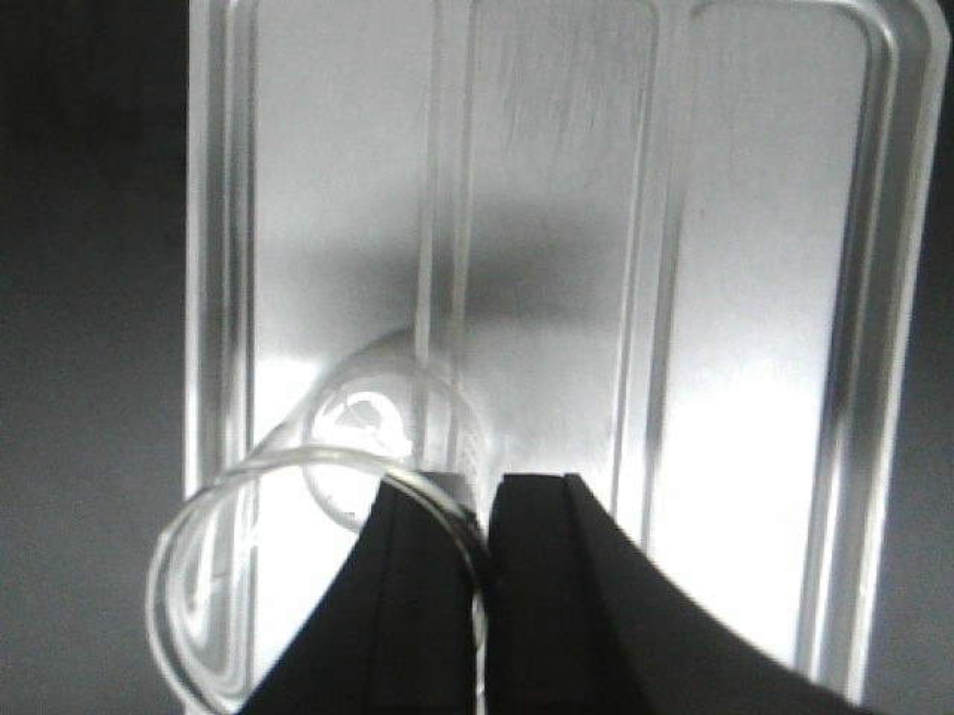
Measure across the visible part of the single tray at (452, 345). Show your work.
Physical size ≈ 15.1 cm
Edge pixels: (188, 343), (904, 350)
Size in pixels = sqrt((904 - 188)^2 + (350 - 343)^2) = 716 px
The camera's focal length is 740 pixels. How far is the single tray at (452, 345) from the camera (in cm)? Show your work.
Distance = focal length * physical size / size in pixels = 740 * 15.1 / 716 = 15.6 cm
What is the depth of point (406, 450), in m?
0.159
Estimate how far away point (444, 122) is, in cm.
15.2
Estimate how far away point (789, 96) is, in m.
0.152
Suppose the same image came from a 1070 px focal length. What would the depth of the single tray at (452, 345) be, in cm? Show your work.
Distance = focal length * physical size / size in pixels = 1070 * 15.1 / 716 = 22.6 cm
